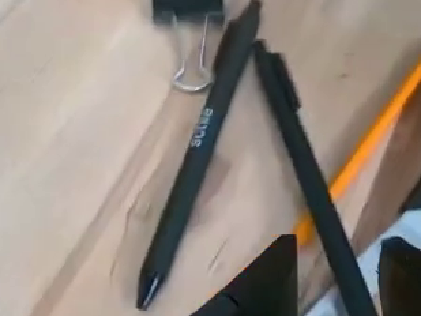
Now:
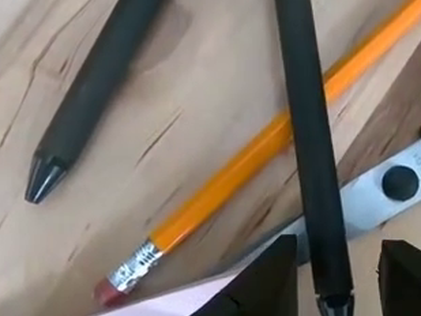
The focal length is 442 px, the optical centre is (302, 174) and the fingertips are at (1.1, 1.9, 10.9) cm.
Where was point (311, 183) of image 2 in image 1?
[334, 253]
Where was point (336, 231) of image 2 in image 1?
[359, 283]
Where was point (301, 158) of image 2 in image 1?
[324, 237]
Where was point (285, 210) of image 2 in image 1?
[320, 284]
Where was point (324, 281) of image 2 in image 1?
out of view
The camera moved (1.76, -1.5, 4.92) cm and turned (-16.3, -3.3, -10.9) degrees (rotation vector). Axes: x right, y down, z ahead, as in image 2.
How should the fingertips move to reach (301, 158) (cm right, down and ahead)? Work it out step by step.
Same point in image 1: (324, 237)
Lens distortion: small
Corrected for the turn = (324, 237) rotated by (16.3, 3.3, 10.9) degrees = (349, 117)
Parallax in x = 349 − 301 = 48 px
Pixels from centre = 349 − 302 = 47 px
Depth = (focal length × move right − pixels from centre × move ahead) / parallax = (442 × 1.76 − 47 × 4.92) / 48 = (777.92 − 231.24) / 48 = 546.68 / 48 = 11.4 cm
Right of the camera = (x − centre x) × depth / focal length = (301 − 302) × 11.4 / 442 = 0.0 cm
Down from the camera = (y − centre y) × depth / focal length = (158 − 174) × 11.4 / 442 = -0.4 cm
From the fingertips = (right, down, depth) − fingertips = (0.0, -0.4, 11.4) − (1.1, 1.9, 10.9) = (-1.1, -2.3, 0.5) cm
Between the fingers? no
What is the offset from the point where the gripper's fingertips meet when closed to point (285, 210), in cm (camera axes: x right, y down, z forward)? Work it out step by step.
Same point in image 1: (320, 284)
Lens distortion: small
Corrected for the turn = (320, 284) rotated by (16.3, 3.3, 10.9) degrees = (336, 161)
Parallax in x = 336 − 285 = 51 px
Pixels from centre = 336 − 302 = 34 px
Depth = (focal length × move right − pixels from centre × move ahead) / parallax = (442 × 1.76 − 34 × 4.92) / 51 = (777.92 − 167.28) / 51 = 610.64 / 51 = 12.0 cm
Right of the camera = (x − centre x) × depth / focal length = (285 − 302) × 12.0 / 442 = -0.5 cm
Down from the camera = (y − centre y) × depth / focal length = (210 − 174) × 12.0 / 442 = 1.0 cm
From the fingertips = (right, down, depth) − fingertips = (-0.5, 1.0, 12.0) − (1.1, 1.9, 10.9) = (-1.6, -0.9, 1.1) cm
Between the fingers? maybe
